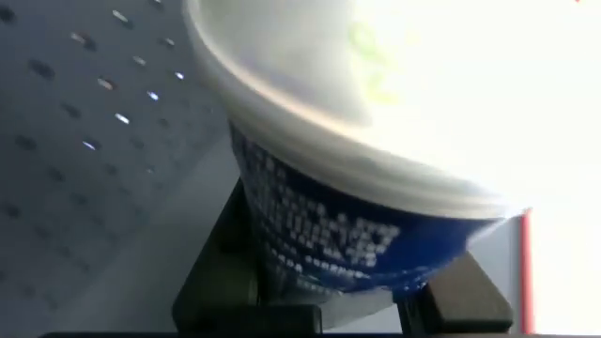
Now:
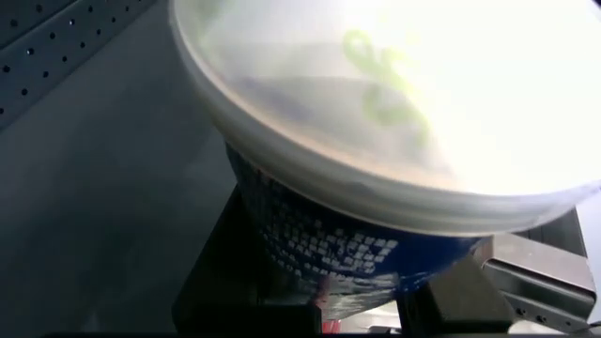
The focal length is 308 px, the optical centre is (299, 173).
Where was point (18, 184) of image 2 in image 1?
[138, 291]
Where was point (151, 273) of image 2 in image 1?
out of view
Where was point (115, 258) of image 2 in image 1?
out of view
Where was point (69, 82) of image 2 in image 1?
[185, 157]
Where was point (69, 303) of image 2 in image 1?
out of view
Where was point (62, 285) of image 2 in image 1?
out of view
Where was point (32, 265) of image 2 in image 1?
out of view
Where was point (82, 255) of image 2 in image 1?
out of view
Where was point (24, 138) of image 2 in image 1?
[144, 230]
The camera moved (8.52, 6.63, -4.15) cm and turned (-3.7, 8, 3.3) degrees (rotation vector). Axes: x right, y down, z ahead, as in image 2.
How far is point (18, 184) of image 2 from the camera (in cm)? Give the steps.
Same point in image 1: (138, 291)
Lens distortion: small
With the camera's turn undone = (138, 291) rotated by (3.7, -8, -3.3) degrees = (91, 289)
Parallax in y = 289 − 184 = 105 px
Pixels from centre = 289 − 173 = 116 px
Depth = (focal length × move down − pixels from centre × move ahead) ÷ parallax = (308 × 6.63 − 116 × (-4.15)) ÷ 105 = (2042.04 − (-481.4)) ÷ 105 = 2523.44 ÷ 105 = 24.0 cm
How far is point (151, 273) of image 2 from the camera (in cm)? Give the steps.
Same point in image 1: out of view, so can't triangulate
Depth by eye ≈ 21.9 cm
